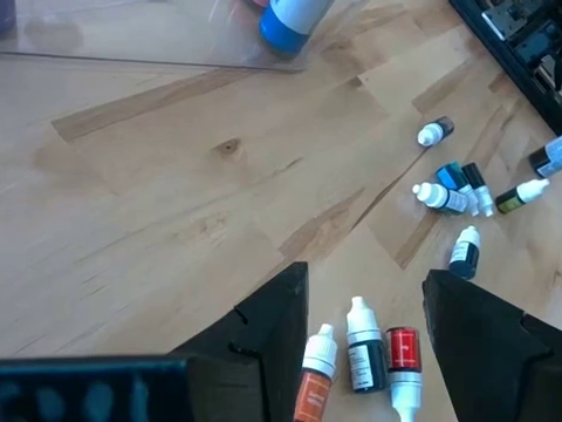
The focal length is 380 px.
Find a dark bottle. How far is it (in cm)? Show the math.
Position in the image: (364, 334)
Opposite edges: (362, 297), (369, 392)
Apparent size = sqrt((369 - 362)^2 + (392 - 297)^2) = 95 px
Physical size: about 5.2 cm
Distance = focal length * physical size / apparent size = 380 * 5.2 / 95 = 20.8 cm
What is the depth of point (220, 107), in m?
0.246
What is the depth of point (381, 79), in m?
0.389
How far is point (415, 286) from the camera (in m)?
0.278
